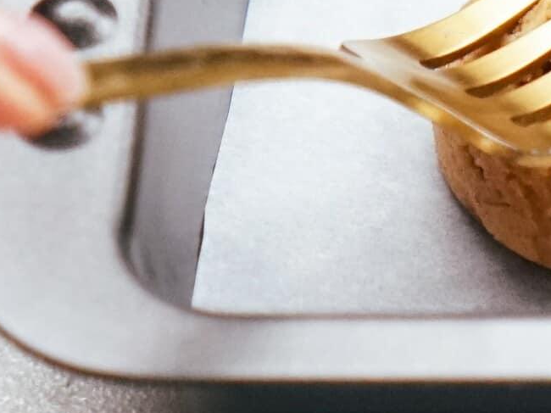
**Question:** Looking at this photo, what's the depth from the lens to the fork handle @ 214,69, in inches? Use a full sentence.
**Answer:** The z-distance from the camera to the fork handle @ 214,69 is 14.1 inches.

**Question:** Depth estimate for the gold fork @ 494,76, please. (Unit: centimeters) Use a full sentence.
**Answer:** The gold fork @ 494,76 lies at roughly 40.7 centimeters from the camera.

